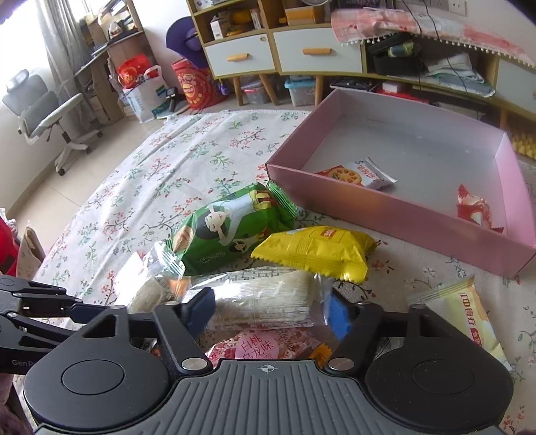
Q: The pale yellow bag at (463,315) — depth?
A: Roughly 12.7 cm.
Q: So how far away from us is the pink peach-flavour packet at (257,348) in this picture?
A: About 13.9 cm.
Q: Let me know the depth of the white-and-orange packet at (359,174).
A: About 22.5 cm.
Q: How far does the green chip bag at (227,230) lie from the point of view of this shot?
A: 18.4 cm.
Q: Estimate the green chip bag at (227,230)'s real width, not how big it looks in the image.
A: Close to 4.9 cm.
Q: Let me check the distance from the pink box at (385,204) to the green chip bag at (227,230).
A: Approximately 12.0 cm.
